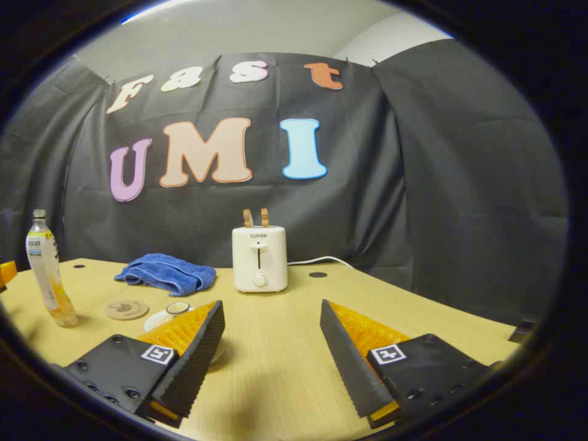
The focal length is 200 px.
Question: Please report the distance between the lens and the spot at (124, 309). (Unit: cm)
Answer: 23 cm

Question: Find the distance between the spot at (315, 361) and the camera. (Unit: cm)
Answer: 18 cm

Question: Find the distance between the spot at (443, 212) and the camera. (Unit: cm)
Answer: 62 cm

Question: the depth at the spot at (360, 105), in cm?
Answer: 79 cm

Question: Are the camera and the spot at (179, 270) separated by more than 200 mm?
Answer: yes

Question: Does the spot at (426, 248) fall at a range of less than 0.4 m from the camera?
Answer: no

